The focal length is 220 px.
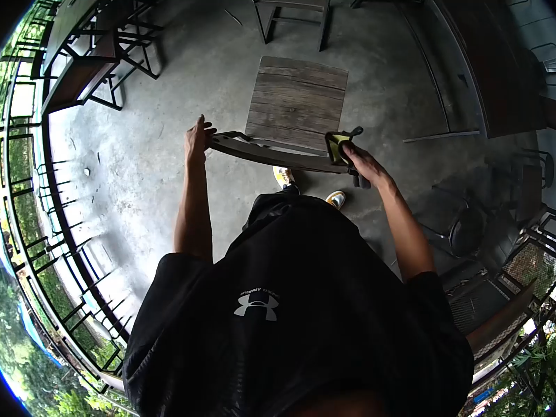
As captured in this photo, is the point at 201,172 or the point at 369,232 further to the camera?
the point at 369,232

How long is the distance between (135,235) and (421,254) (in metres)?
2.016

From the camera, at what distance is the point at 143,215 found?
152.7cm

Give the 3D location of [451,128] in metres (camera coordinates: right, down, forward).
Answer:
(1.184, -0.556, 1.037)

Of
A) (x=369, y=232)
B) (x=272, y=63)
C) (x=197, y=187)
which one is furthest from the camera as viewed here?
(x=369, y=232)

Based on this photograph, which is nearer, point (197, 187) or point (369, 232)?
point (197, 187)

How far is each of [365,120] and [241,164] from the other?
0.840m

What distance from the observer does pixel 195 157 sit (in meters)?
0.415

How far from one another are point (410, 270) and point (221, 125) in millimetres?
1331

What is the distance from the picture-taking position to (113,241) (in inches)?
65.56

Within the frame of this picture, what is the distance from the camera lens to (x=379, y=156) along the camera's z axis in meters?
1.232

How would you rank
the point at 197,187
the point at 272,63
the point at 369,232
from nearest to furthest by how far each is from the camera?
the point at 197,187
the point at 272,63
the point at 369,232

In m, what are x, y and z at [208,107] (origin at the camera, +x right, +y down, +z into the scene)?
(-0.474, -0.678, 1.282)

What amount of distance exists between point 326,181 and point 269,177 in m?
0.358

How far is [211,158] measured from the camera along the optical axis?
1.354 metres

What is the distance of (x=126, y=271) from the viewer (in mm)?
1732

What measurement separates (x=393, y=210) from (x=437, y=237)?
0.930 meters

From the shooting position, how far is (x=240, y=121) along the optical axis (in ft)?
4.307

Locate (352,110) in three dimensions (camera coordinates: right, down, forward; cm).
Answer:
(45.9, -61.8, 118.5)

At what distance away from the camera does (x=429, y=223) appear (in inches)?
48.21

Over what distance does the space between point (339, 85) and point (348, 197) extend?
0.728m

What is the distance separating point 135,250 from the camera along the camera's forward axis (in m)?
1.658

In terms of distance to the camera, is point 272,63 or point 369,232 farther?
point 369,232
